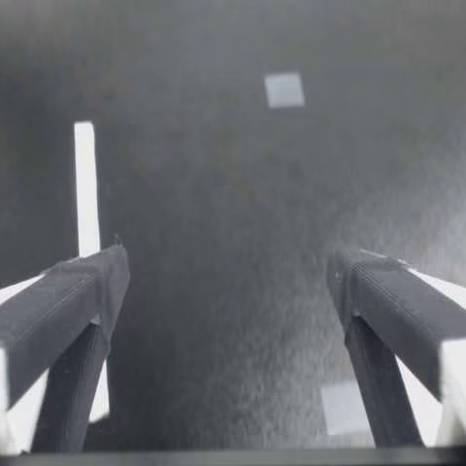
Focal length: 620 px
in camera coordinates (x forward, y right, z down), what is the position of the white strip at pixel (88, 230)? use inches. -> 11.6, -2.6, 0.0
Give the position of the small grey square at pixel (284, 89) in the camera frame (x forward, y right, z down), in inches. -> 12.7, 1.1, -2.9
